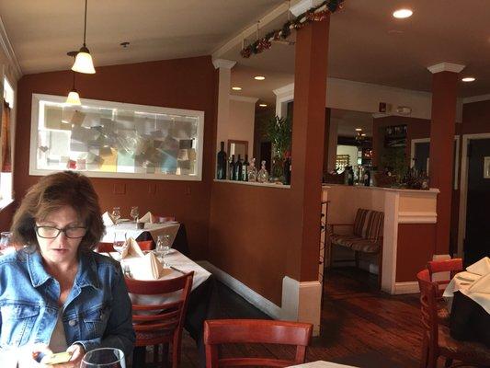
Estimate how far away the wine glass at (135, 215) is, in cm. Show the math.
Edges: (134, 206), (134, 221)
Physical size ~ 17.9 cm
Size in pixels = 221 - 206 = 15 px
Focal length ~ 410 px
Distance = focal length * physical size / size in pixels = 410 * 17.9 / 15 = 489.3 cm
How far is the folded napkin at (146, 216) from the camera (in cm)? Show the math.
Edges: (138, 220), (153, 220)
Physical size ~ 17.4 cm
Size in pixels = 153 - 138 = 15 px
Distance = focal length * physical size / size in pixels = 410 * 17.4 / 15 = 475.6 cm
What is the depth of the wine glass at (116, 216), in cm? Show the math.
Edges: (115, 206), (116, 223)
Physical size ~ 18.5 cm
Size in pixels = sqrt((116 - 115)**2 + (223 - 206)**2) = 17 px
Distance = focal length * physical size / size in pixels = 410 * 18.5 / 17 = 446.2 cm
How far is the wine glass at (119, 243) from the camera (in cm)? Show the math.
Edges: (121, 230), (116, 252)
Physical size ~ 15.9 cm
Size in pixels = sqrt((121 - 116)**2 + (252 - 230)**2) = 23 px
Distance = focal length * physical size / size in pixels = 410 * 15.9 / 23 = 283.4 cm
